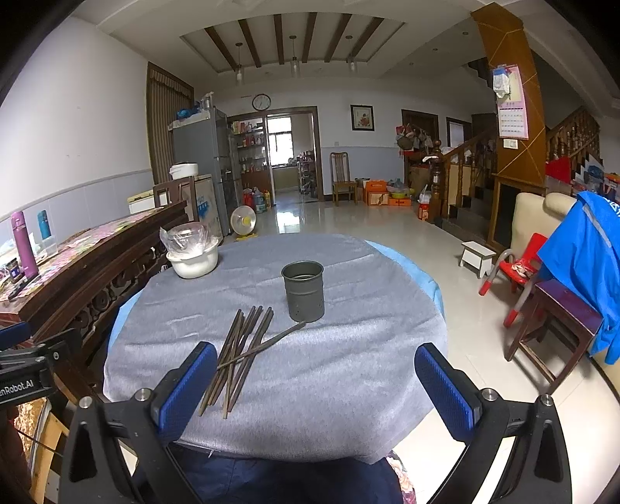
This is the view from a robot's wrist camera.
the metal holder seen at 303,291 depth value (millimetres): 429
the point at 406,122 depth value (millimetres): 3885
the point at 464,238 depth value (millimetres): 2324
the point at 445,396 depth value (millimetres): 73
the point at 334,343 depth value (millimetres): 405
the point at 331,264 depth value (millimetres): 683
